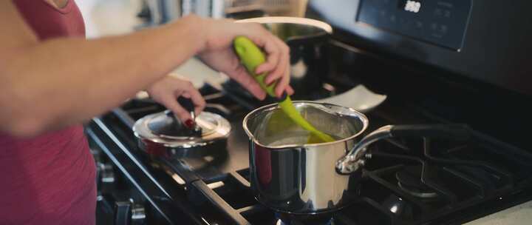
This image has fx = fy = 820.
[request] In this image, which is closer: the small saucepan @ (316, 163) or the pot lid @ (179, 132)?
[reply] The small saucepan.
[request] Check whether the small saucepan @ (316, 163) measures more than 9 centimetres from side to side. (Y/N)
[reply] Y.
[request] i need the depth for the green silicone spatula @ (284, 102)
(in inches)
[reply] 46.8 inches.
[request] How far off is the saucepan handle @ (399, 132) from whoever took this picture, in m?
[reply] 1.132 metres.
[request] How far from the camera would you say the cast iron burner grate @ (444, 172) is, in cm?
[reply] 129.3 centimetres.
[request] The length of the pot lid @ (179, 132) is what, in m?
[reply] 0.169 metres.
